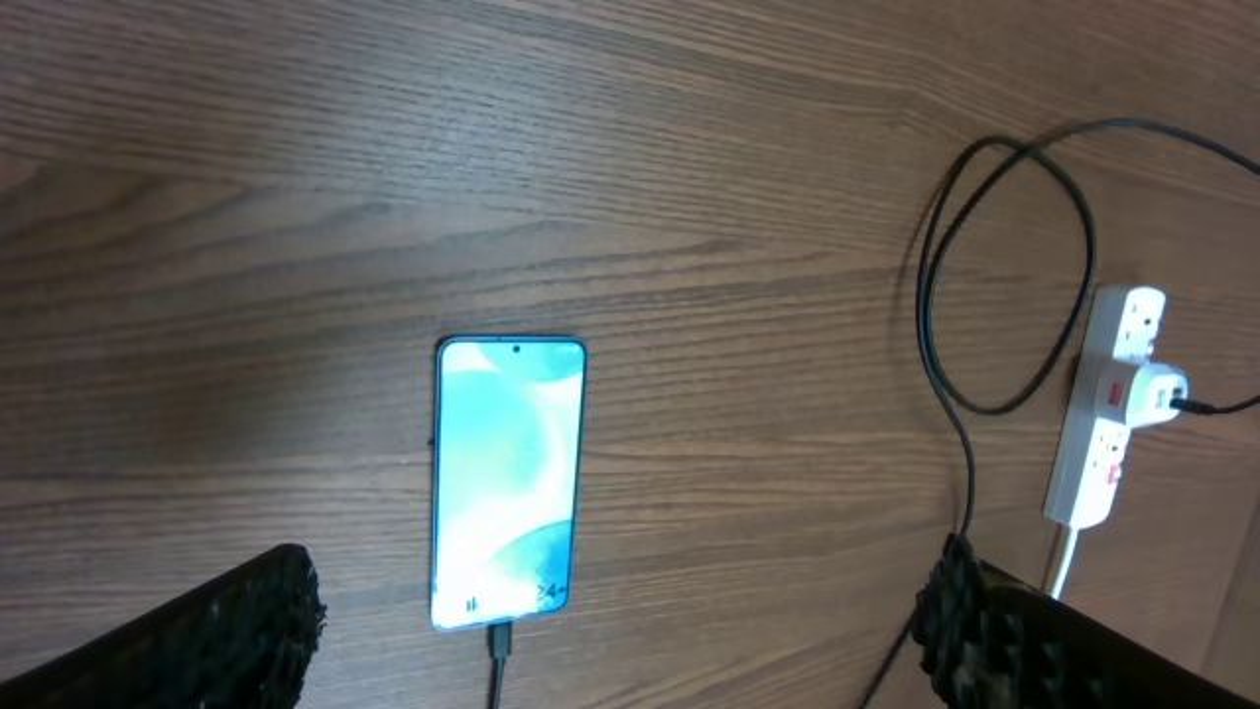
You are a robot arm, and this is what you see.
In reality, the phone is 0.074 m wide.
